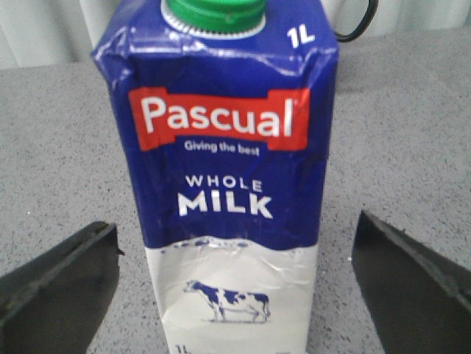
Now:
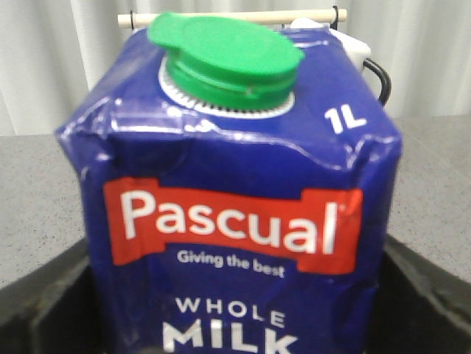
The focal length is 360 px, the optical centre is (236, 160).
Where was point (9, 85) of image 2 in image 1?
[6, 17]
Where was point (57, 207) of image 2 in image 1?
[70, 132]
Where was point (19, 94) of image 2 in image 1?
[17, 26]
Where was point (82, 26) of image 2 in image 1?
out of view
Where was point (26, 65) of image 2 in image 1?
out of view
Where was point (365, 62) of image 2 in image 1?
out of view
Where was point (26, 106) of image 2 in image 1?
[25, 38]
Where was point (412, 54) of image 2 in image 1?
out of view
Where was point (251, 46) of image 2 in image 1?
out of view
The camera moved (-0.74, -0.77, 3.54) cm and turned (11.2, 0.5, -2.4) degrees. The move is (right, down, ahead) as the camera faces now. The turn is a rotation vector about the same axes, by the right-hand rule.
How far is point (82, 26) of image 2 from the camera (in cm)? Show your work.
Same point in image 1: out of view, so can't triangulate
Depth by eye ≈ 48.4 cm
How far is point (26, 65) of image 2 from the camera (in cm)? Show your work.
Same point in image 1: out of view, so can't triangulate
Depth by eye ≈ 50.6 cm
